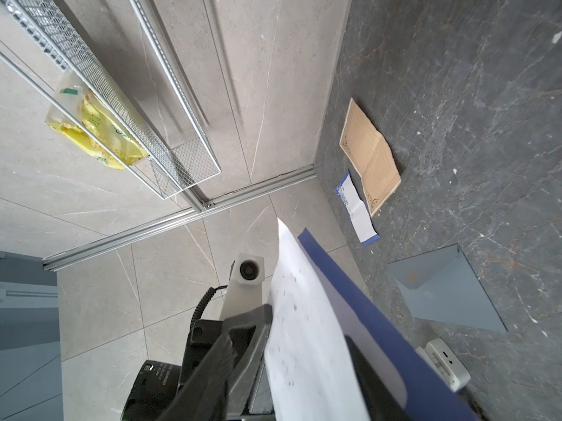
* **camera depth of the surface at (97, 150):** 0.33m
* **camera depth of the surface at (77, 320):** 0.75m
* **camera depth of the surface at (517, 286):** 0.25m
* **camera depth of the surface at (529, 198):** 0.21m
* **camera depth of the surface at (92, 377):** 0.70m
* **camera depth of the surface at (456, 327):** 0.37m
